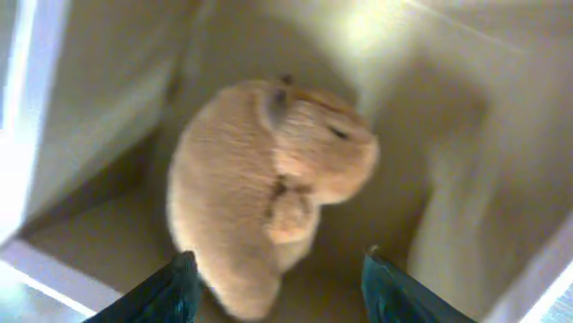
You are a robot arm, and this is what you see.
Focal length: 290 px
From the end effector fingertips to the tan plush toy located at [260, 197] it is 1.5 inches.
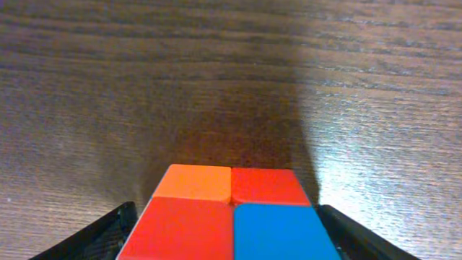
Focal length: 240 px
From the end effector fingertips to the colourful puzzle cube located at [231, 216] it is 1.3 inches.
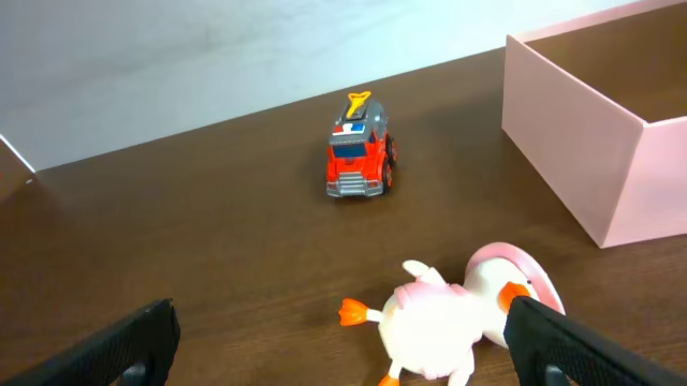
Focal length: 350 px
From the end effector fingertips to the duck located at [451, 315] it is 4.7 inches.
